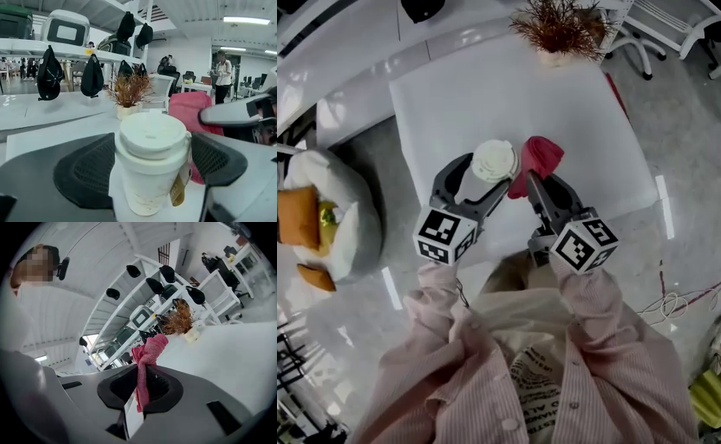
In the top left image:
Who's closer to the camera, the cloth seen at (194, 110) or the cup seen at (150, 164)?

The cup.

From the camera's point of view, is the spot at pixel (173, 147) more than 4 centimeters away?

Yes.

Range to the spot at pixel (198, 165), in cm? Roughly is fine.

8 centimeters.

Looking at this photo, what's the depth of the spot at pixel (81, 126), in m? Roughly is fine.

0.44 meters.

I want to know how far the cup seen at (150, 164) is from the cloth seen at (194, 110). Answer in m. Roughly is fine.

0.10 meters.

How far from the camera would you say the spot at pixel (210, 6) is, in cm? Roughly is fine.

126 centimeters.

